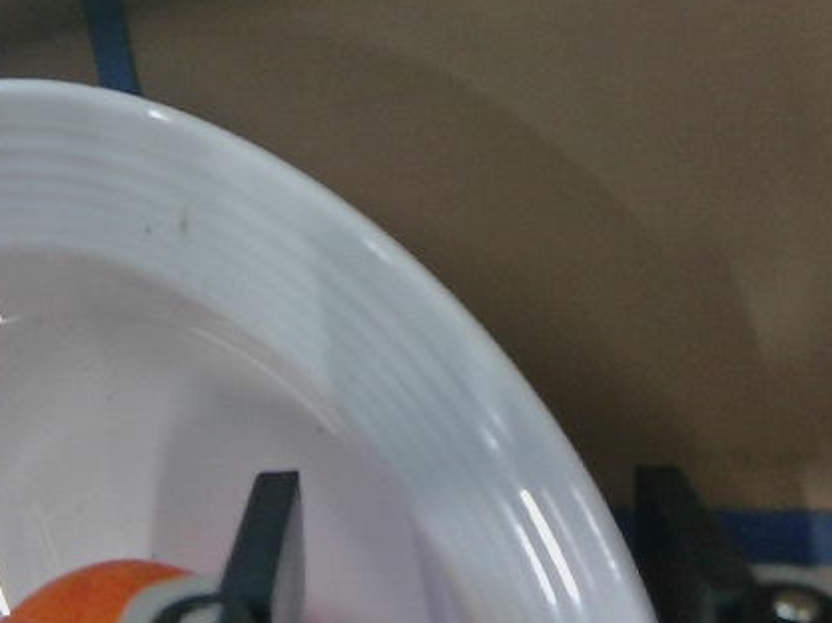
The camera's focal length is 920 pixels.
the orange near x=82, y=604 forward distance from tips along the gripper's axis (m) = 0.006
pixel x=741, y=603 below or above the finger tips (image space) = below
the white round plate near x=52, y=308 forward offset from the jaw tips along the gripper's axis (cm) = 2.9
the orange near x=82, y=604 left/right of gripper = left
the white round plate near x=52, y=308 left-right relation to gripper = left
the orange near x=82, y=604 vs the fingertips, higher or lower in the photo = lower
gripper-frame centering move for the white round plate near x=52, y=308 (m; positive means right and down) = -0.081, -0.031
